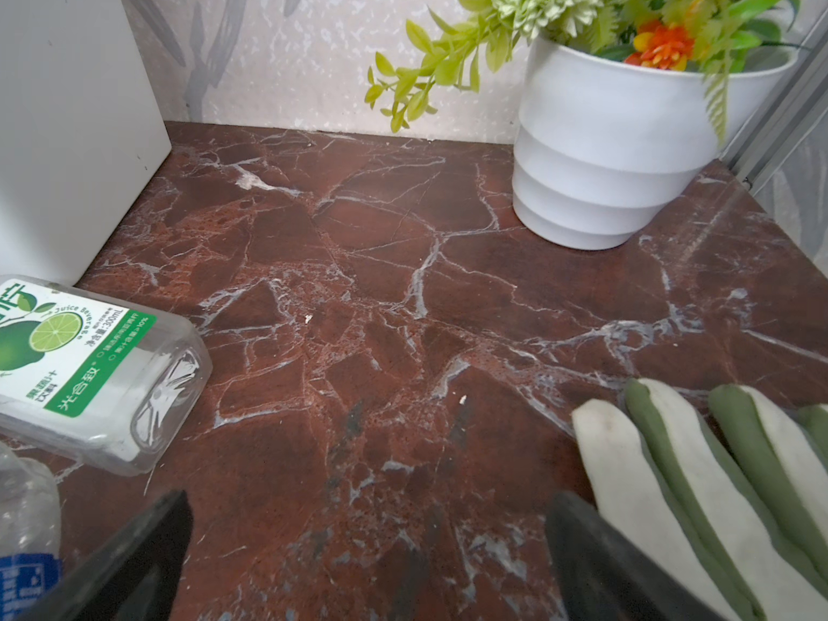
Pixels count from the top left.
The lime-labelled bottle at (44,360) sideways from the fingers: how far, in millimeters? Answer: Left 142 mm
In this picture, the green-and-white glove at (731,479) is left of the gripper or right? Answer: Right
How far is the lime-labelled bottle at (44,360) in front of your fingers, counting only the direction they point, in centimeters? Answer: 7.5 cm
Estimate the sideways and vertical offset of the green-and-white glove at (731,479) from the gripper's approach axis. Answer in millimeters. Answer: Right 160 mm, then down 47 mm
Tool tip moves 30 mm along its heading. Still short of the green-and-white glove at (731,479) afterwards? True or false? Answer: True
